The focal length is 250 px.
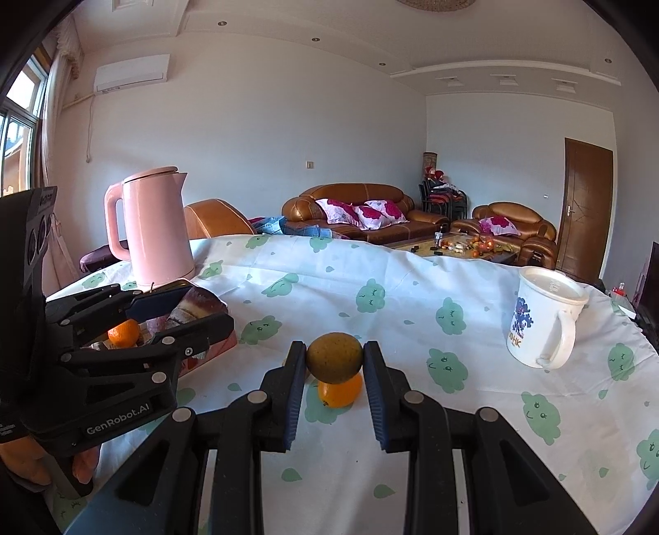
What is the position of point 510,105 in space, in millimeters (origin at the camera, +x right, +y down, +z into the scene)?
(2812, -2829, 2482)

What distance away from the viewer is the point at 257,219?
2046 millimetres

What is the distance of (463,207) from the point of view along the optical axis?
363.6 centimetres

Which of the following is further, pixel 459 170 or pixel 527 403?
pixel 459 170

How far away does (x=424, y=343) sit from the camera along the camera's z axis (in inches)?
10.70

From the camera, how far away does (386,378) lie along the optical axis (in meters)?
0.089

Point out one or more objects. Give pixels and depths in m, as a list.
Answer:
- brownish-green round fruit (335, 356): 0.111 m
- table (412, 288): 0.360 m
- white lidded mug (544, 317): 0.191 m
- orange (340, 391): 0.186 m
- pink kettle (155, 231): 0.371 m

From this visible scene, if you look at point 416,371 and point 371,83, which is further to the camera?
point 371,83

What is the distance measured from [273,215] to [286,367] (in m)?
2.834

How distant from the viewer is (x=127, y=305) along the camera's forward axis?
0.423 feet

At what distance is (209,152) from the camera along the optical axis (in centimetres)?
207.2

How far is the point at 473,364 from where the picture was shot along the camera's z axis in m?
0.232

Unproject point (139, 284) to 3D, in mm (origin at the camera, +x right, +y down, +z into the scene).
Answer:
(-385, 2, 398)

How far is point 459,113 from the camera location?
3227 millimetres

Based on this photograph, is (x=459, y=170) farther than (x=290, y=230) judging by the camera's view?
Yes

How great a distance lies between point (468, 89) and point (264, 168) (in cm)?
363.7

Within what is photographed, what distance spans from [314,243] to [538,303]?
0.363m

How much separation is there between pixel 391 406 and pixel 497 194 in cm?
432.9
